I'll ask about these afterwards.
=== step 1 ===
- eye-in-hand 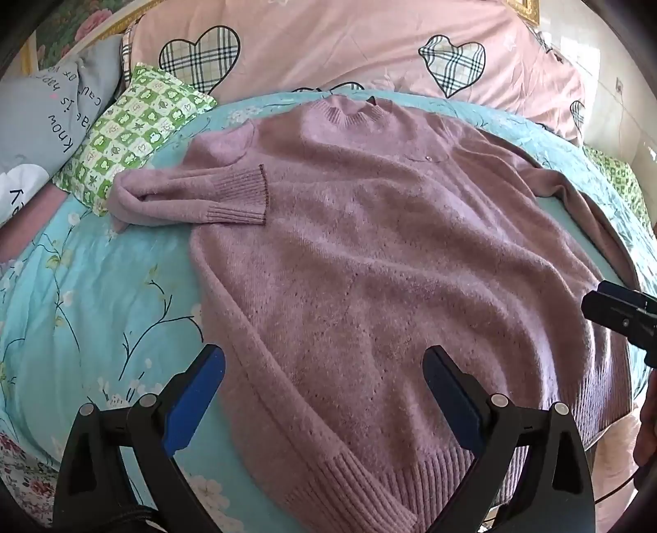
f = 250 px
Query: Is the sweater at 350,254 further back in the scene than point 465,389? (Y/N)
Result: Y
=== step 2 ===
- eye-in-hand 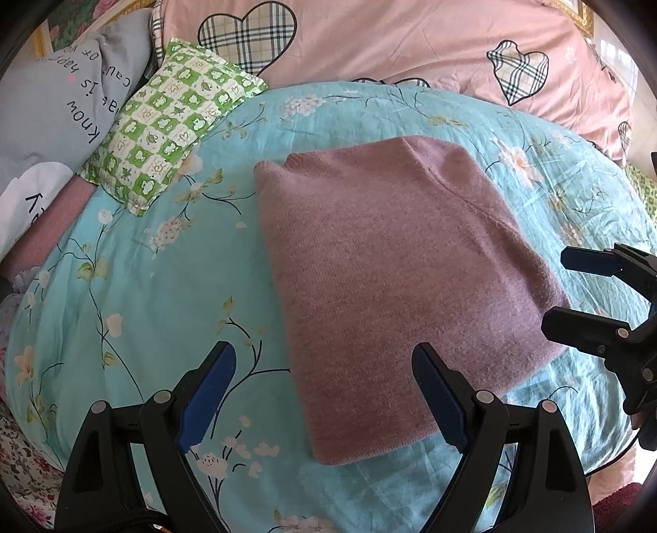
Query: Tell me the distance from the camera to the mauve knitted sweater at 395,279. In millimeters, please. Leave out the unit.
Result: 178
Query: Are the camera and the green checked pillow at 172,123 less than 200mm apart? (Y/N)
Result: N
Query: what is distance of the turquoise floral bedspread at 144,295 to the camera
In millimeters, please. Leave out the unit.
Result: 242
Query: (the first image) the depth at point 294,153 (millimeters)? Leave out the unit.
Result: 324
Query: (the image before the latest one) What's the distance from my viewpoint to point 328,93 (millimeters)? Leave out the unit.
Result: 458
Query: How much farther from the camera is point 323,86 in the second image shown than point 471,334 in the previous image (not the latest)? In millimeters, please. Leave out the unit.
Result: 236
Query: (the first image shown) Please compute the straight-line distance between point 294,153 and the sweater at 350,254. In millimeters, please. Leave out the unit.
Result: 195
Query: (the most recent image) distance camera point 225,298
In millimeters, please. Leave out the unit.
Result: 239
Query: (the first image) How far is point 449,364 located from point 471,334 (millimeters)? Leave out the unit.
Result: 98
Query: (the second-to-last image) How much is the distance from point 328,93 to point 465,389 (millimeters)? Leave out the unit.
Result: 597
